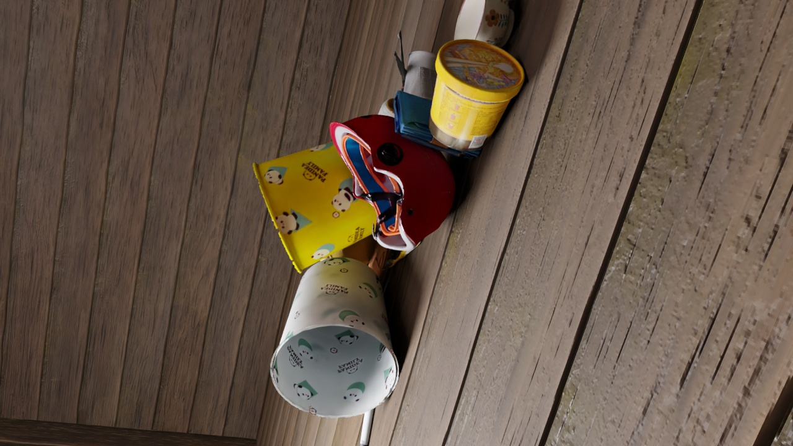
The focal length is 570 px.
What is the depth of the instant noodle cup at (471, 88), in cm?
78.5
